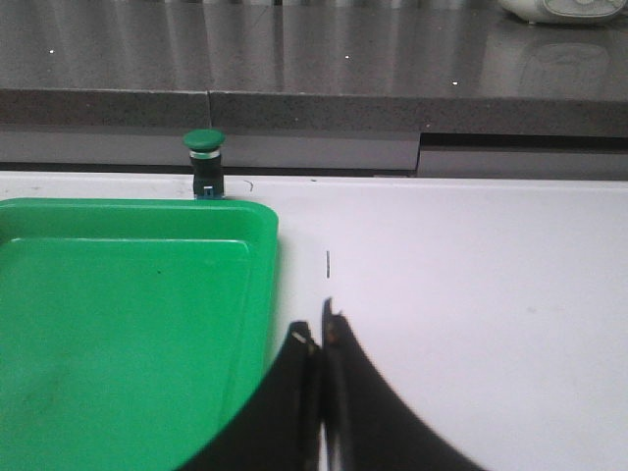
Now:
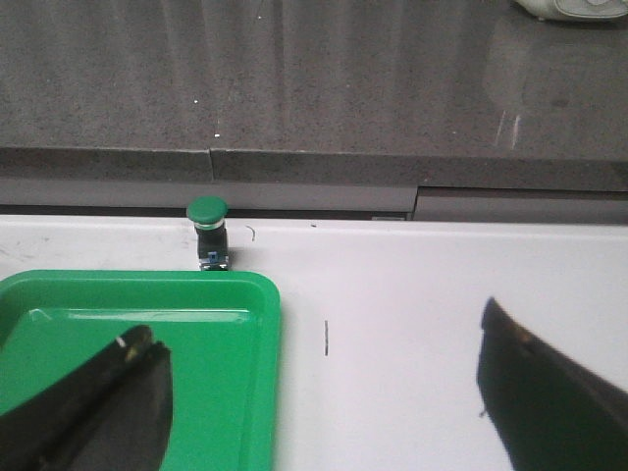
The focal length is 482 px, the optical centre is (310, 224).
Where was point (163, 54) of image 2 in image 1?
[166, 36]
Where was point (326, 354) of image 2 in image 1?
[327, 277]
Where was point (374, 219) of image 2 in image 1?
[376, 176]
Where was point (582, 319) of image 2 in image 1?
[600, 250]
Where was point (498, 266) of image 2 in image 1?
[507, 210]
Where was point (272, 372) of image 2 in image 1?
[269, 277]
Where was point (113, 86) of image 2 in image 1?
[114, 54]
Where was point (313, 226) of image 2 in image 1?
[313, 180]
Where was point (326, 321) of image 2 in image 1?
[327, 251]
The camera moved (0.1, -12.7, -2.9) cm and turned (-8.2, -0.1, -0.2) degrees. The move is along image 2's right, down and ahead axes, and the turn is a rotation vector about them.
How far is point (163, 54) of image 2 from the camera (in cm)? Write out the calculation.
In image 1: (166, 36)
Lens distortion: small
Corrected for the turn = (166, 36) rotated by (8.2, 0.1, 0.2) degrees = (158, -49)
Parallax in y = -49 − 54 = -103 px
Pixels from centre = -49 − 224 = -273 px
Depth = (focal length × move down − pixels from centre × move ahead) ÷ parallax = (482 × (-12.7) − (-273) × (-2.9)) ÷ (-103) = (-6121.4 − 791.7) ÷ (-103) = -6913.1 ÷ (-103) = 67.1 cm
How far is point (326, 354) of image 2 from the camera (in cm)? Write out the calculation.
In image 1: (327, 277)
Lens distortion: small
Corrected for the turn = (327, 277) rotated by (8.2, 0.1, 0.2) degrees = (328, 208)
Parallax in y = 208 − 354 = -146 px
Pixels from centre = 208 − 224 = -16 px
Depth = (focal length × move down − pixels from centre × move ahead) ÷ parallax = (482 × (-12.7) − (-16) × (-2.9)) ÷ (-146) = (-6121.4 − 46.4) ÷ (-146) = -6167.8 ÷ (-146) = 42.2 cm
